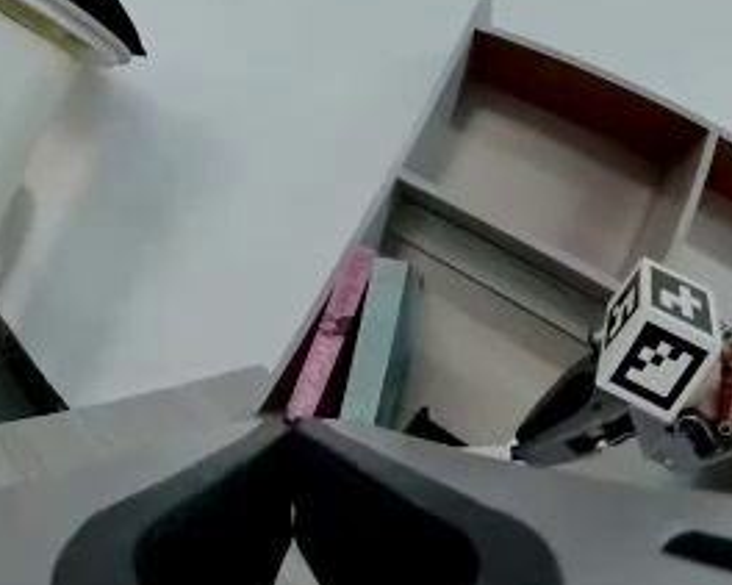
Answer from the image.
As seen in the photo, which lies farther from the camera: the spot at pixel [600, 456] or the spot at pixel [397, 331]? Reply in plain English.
The spot at pixel [600, 456] is further away.
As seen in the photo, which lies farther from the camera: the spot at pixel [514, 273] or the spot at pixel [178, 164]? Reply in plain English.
The spot at pixel [178, 164] is further away.
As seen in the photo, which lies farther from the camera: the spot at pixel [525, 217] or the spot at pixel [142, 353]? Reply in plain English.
The spot at pixel [142, 353] is further away.
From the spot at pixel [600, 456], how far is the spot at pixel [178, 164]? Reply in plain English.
It's about 802 mm.
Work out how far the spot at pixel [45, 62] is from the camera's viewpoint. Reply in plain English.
385 mm or so.
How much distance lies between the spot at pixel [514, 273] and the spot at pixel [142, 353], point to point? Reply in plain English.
Estimated: 620 mm.
